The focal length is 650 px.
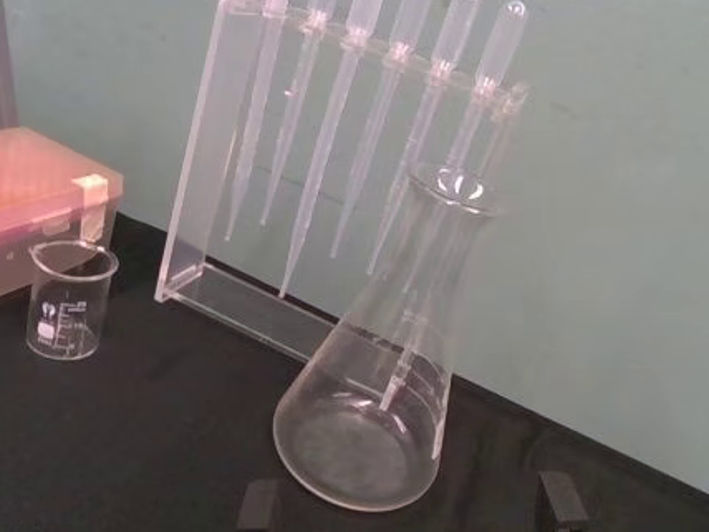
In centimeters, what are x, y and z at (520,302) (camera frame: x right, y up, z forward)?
(16.8, -3.7, 65.4)

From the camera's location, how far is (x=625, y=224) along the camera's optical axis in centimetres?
59.3

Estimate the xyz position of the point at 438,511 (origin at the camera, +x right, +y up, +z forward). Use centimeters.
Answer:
(4.1, -11.9, 31.4)

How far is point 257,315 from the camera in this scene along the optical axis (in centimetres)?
40.2

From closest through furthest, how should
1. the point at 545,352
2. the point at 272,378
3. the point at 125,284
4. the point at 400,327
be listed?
the point at 400,327 < the point at 272,378 < the point at 125,284 < the point at 545,352

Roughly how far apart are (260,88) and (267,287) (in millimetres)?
135

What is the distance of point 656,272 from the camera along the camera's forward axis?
597mm

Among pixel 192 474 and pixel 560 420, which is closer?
pixel 192 474

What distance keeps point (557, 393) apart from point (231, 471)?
0.463m

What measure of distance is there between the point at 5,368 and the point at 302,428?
0.142 metres

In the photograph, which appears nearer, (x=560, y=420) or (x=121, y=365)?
(x=121, y=365)

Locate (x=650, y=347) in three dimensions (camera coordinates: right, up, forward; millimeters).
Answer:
(286, -79, 621)

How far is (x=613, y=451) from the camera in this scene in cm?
40.1

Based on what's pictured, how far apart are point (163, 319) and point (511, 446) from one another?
8.43 inches

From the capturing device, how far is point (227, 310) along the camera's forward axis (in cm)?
39.8

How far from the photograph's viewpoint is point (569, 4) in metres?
0.554

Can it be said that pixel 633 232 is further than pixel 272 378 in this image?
Yes

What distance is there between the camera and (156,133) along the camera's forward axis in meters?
0.751

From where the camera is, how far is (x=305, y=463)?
30.0 centimetres

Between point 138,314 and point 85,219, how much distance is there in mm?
65

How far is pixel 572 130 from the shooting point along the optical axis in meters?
0.584

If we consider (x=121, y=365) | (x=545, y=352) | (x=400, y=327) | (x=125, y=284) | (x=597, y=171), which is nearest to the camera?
(x=400, y=327)

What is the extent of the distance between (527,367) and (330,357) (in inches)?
16.77
